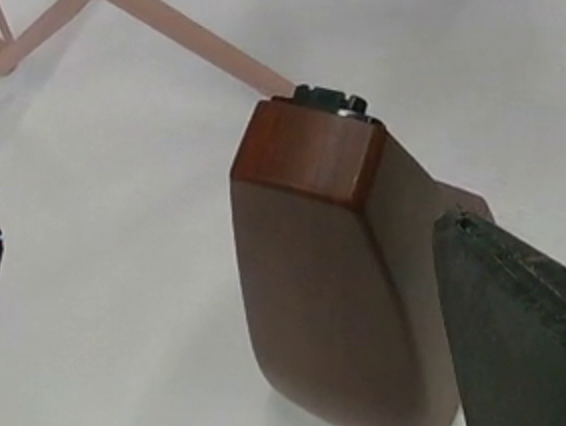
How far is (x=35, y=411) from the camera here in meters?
0.409

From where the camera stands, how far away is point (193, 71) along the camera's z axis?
18.11 inches

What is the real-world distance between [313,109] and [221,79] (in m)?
0.251

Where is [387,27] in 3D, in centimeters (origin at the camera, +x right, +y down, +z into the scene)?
(5.9, -10.6, 44.2)

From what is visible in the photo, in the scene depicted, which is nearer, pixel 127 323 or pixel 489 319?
pixel 489 319

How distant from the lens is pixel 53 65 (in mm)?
485

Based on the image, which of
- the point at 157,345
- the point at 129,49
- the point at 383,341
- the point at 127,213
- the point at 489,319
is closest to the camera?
the point at 489,319

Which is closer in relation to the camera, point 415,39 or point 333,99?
point 333,99

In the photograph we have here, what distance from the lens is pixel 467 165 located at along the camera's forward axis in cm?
40.4

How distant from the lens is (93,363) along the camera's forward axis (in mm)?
412

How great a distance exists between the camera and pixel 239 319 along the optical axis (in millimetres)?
403

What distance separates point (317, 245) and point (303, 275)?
0.023 metres

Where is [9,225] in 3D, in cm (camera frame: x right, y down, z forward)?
(-15.9, 0.7, 45.1)

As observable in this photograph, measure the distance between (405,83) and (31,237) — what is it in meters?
0.228

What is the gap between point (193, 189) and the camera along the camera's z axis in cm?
43.3

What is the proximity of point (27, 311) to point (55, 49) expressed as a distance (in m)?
0.169

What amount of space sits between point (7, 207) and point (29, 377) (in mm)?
102

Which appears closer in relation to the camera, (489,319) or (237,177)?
(489,319)

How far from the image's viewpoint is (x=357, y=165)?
0.205 meters

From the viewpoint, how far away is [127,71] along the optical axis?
0.471m

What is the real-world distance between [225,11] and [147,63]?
0.189 ft

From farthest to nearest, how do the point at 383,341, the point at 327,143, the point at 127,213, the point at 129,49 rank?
the point at 129,49 > the point at 127,213 > the point at 383,341 > the point at 327,143

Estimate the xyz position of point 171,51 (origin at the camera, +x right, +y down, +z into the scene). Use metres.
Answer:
(-0.069, -0.099, 0.469)
